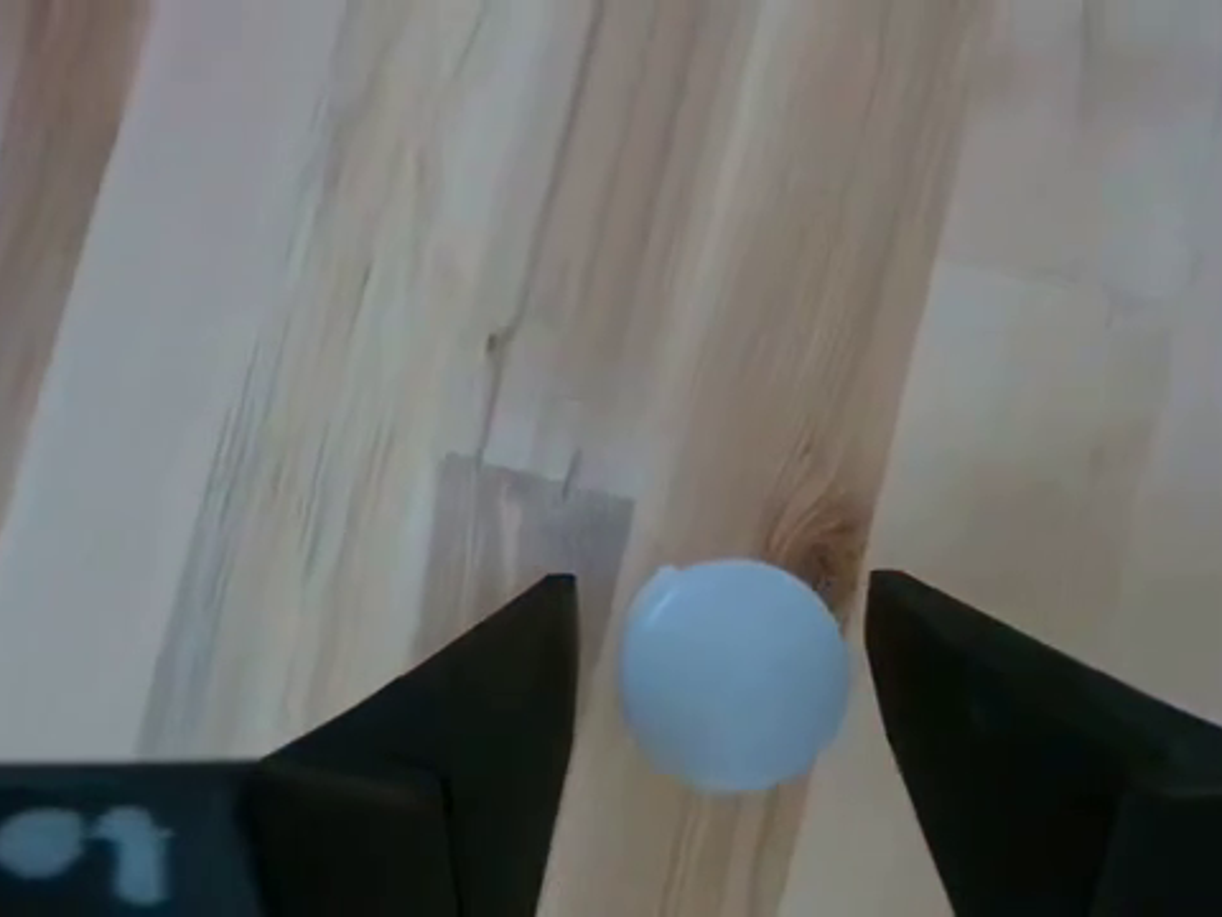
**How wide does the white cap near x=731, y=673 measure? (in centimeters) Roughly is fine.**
3

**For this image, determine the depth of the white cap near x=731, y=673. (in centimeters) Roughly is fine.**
9

